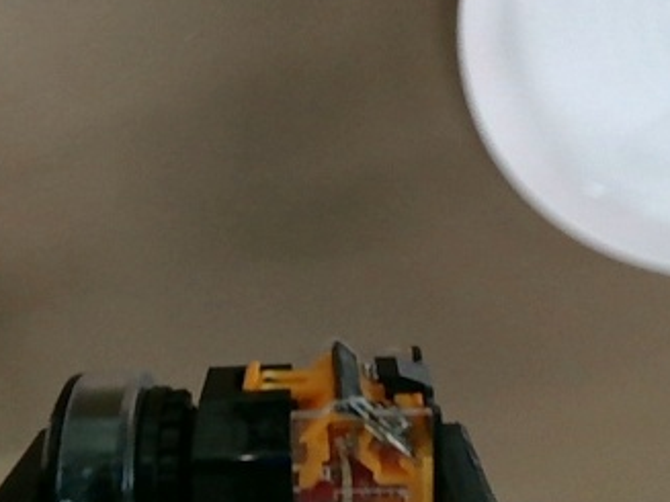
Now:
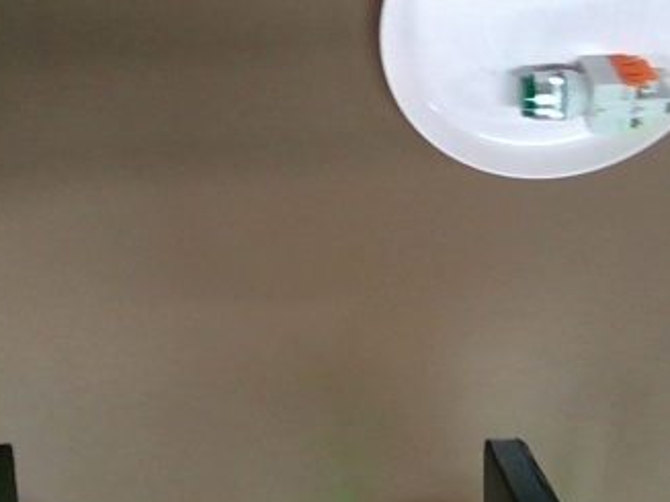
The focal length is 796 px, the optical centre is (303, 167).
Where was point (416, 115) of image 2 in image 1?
[571, 209]
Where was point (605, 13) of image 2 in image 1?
out of view
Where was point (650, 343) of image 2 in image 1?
out of view
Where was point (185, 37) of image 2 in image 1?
[209, 177]
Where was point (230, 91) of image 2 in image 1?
[293, 233]
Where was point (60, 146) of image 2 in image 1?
[113, 346]
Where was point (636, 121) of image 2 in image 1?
out of view
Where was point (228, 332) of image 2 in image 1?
out of view
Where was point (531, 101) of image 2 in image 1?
out of view
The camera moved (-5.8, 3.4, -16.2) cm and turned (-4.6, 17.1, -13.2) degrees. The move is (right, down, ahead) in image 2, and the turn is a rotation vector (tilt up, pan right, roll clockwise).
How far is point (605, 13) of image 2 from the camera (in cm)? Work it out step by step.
Same point in image 1: out of view, so can't triangulate
Depth by eye ≈ 42.7 cm
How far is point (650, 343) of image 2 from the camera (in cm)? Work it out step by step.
Same point in image 1: out of view, so can't triangulate
Depth by eye ≈ 55.4 cm
